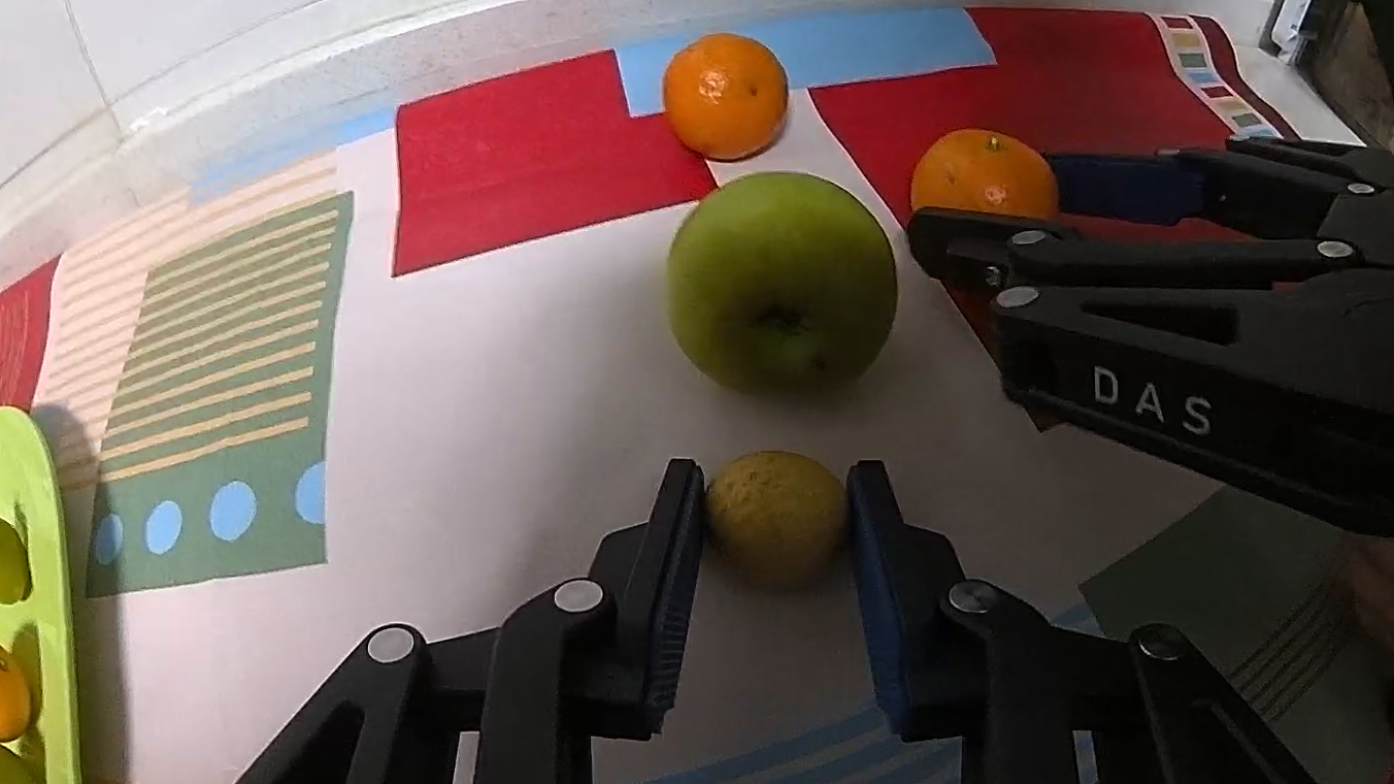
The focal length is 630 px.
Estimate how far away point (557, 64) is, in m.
0.215
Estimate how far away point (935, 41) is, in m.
0.244
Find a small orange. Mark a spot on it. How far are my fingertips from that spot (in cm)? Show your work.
Where the fingertips would meet: at (773, 482), depth ≈ 13.1 cm
Small orange: at (721, 84), depth ≈ 18.1 cm
Ahead = object depth − fingertip depth = 18.1 − 13.1 = 5.0 cm
Right of the fingertips ≈ -1.6 cm
Down from the fingertips ≈ -10.4 cm
Total distance = √(ahead² + right² + down²) = √(5.0² + (-1.6)² + (-10.4)²) = 11.6 cm
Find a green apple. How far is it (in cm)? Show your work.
Location: (778, 265)
Opposite edges: (668, 282), (896, 282)
Size in pixels = 896 − 668 = 228 px
Physical size ≈ 4.6 cm
Depth = focal length × physical size ÷ size in pixels = 630 × 4.6 ÷ 228 = 12.7 cm
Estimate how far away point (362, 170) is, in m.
0.187
